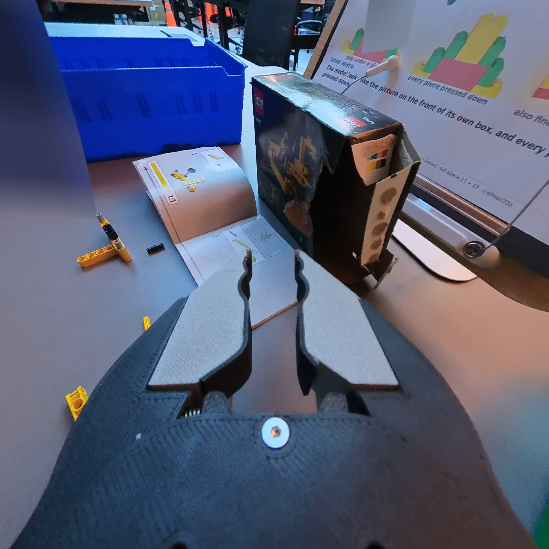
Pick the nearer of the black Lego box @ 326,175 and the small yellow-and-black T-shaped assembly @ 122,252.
black Lego box
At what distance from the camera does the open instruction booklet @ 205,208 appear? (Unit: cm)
24.1
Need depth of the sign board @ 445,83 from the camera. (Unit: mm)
177
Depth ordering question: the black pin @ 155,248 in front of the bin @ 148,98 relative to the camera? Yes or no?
yes
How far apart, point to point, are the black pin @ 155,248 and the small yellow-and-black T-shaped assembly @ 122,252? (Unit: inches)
1.1
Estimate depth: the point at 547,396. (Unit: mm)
168
